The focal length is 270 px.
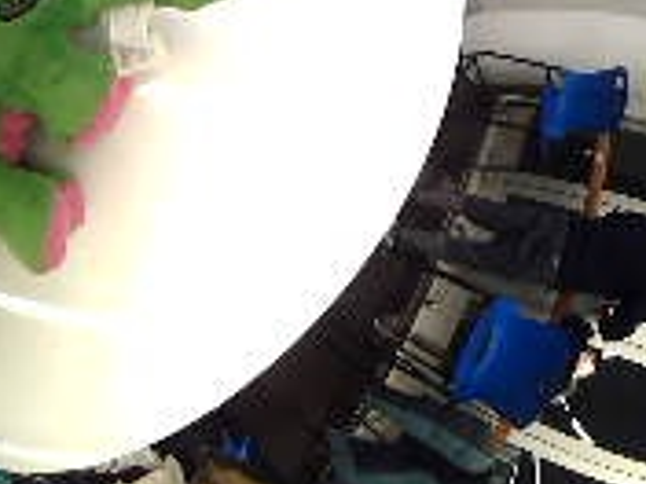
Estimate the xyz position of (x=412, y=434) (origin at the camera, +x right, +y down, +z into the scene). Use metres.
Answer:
(0.354, 0.836, 1.005)

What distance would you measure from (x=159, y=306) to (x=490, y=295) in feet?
4.538

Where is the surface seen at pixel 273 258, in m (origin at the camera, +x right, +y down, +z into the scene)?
(-0.046, 0.015, 0.254)

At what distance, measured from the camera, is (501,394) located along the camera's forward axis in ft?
2.981

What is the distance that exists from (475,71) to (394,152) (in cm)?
189.9

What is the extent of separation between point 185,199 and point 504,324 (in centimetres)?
123.2

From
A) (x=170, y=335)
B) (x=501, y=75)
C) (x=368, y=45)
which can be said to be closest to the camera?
(x=170, y=335)

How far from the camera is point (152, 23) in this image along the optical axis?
0.131 metres

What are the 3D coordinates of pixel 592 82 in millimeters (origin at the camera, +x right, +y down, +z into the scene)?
(1253, -749, 774)

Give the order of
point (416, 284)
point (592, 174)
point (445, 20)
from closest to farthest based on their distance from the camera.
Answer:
1. point (445, 20)
2. point (592, 174)
3. point (416, 284)

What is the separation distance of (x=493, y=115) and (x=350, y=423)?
316.7cm

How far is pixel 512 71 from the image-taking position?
1.352 meters

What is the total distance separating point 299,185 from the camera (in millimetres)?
248

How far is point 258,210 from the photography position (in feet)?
0.756

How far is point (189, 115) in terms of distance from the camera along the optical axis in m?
0.172

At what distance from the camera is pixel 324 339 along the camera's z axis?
1580 millimetres

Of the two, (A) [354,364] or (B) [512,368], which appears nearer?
(B) [512,368]

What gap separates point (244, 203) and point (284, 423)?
5.861ft

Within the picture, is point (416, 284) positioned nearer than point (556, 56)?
No

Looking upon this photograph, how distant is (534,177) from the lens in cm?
202.9

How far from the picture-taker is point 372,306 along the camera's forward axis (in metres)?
1.821

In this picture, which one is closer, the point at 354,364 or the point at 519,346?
the point at 519,346

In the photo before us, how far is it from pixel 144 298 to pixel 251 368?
5.25 inches
